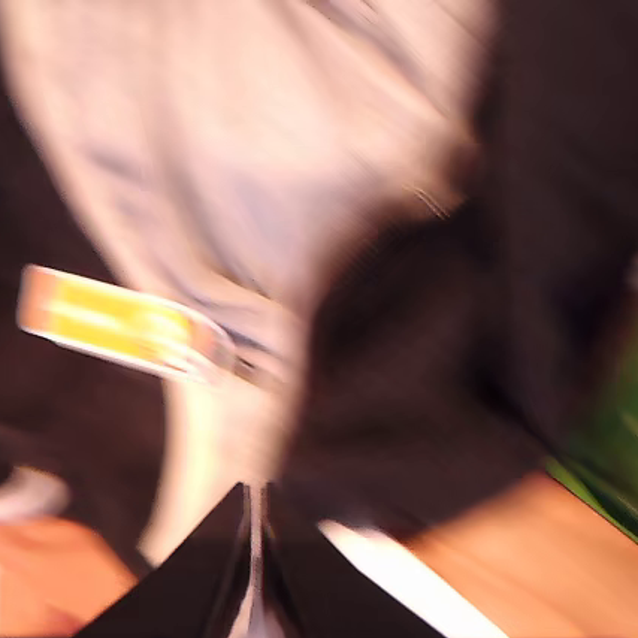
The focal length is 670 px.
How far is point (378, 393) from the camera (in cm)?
25.4
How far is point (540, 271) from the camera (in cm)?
24.0
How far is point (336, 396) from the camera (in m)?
0.261
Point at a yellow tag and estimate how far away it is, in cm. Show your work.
Position in the image: (147, 332)
Endpoints: (21, 295), (234, 358)
Size in pixels = sqrt((234 - 21)**2 + (358 - 295)**2) = 222 px
Physical size ~ 11.4 cm
Distance = focal length * physical size / size in pixels = 670 * 11.4 / 222 = 34.4 cm
